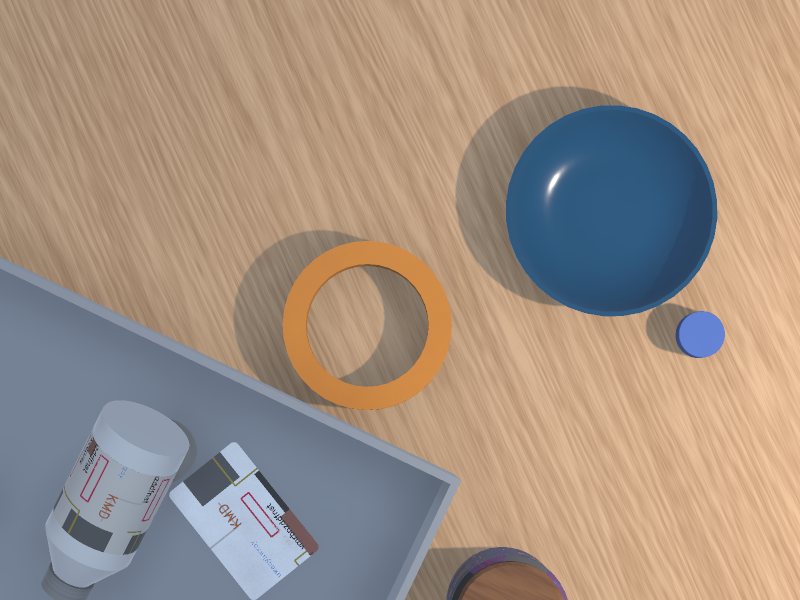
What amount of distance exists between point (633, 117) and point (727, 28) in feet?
0.289

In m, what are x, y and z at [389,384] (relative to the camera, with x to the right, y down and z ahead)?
(-0.006, 0.052, 1.884)

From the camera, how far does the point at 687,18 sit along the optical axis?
1918 millimetres

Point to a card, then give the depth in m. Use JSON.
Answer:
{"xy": [243, 521], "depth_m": 1.901}

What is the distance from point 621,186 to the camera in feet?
6.265

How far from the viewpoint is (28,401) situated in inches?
75.00

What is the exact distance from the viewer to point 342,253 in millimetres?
1888

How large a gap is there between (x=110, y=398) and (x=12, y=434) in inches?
2.56

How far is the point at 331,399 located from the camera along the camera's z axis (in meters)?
1.884

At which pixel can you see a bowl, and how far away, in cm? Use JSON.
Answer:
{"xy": [611, 210], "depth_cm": 190.9}

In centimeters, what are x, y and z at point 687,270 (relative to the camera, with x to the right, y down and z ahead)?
(17.8, -1.8, 188.7)

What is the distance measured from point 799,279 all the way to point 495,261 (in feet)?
0.626

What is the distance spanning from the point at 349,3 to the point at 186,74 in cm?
11.2

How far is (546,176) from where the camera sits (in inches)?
74.98

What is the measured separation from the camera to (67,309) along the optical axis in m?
1.907

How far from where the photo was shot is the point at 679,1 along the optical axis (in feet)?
6.294
